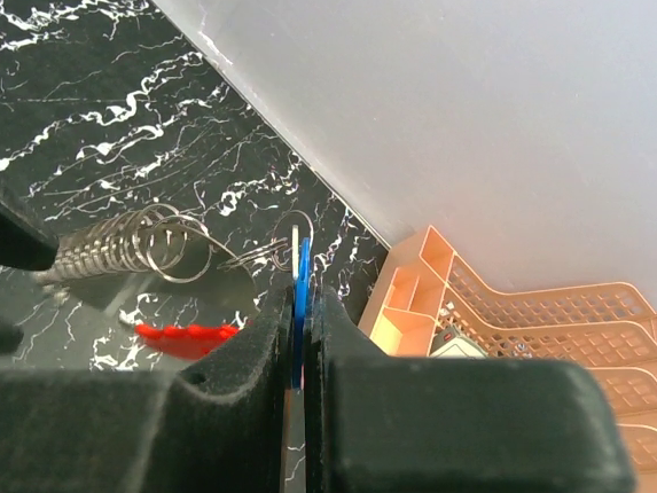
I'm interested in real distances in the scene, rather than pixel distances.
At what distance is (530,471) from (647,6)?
62.9cm

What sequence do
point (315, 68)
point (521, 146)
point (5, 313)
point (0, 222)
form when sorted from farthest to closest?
point (315, 68) > point (521, 146) > point (5, 313) > point (0, 222)

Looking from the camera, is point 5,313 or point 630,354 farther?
point 630,354

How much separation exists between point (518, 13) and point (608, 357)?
48.8 cm

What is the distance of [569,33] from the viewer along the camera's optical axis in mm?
528

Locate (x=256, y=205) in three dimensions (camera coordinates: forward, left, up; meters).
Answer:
(0.622, 0.100, 0.056)

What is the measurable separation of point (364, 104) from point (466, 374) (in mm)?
670

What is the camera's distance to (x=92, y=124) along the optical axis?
512mm

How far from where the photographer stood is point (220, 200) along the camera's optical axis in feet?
1.925

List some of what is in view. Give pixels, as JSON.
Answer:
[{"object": "coils", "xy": [132, 249]}, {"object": "key", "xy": [302, 258]}]

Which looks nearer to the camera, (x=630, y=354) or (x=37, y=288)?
(x=37, y=288)

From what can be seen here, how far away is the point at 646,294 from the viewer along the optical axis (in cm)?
67.8

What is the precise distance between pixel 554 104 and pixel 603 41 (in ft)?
0.282

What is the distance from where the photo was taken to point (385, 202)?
0.754 metres

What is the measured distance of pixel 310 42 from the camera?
0.645 metres

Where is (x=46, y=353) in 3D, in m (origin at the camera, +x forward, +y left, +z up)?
(0.390, 0.246, -0.093)

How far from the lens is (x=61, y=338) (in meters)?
0.402

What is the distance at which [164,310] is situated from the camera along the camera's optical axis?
0.476 metres
